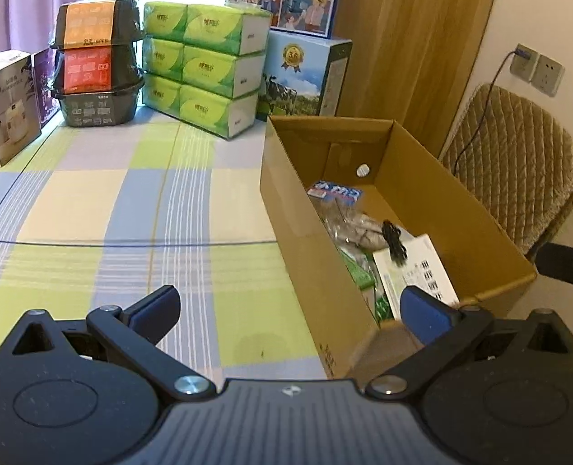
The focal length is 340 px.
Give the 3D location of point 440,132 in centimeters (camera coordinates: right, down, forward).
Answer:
(49.9, -31.9, 97.8)

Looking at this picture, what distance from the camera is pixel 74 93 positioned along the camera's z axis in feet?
1.713

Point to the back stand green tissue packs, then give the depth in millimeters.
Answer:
(203, 64), 552 millimeters

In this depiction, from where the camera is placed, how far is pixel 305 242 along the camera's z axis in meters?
0.336

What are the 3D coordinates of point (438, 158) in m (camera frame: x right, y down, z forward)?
(0.514, -0.245, 1.036)

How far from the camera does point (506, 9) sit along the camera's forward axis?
0.640 meters

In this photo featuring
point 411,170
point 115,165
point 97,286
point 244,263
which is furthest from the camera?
point 115,165

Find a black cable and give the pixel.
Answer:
(393, 238)

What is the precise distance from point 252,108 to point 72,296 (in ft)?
1.592

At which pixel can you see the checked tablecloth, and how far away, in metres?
(95, 209), 0.442 metres

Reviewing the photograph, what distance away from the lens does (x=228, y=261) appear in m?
0.420

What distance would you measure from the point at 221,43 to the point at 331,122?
248 millimetres

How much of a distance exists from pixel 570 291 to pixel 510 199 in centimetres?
28.8

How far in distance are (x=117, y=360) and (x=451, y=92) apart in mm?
1075

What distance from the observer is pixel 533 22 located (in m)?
0.570

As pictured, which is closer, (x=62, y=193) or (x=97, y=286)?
(x=97, y=286)

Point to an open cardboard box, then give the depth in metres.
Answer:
[298, 236], 0.361 metres

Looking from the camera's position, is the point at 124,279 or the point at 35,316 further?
the point at 124,279

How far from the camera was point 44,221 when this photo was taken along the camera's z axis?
0.401 metres

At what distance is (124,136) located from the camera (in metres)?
0.591

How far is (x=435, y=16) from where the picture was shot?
693 millimetres
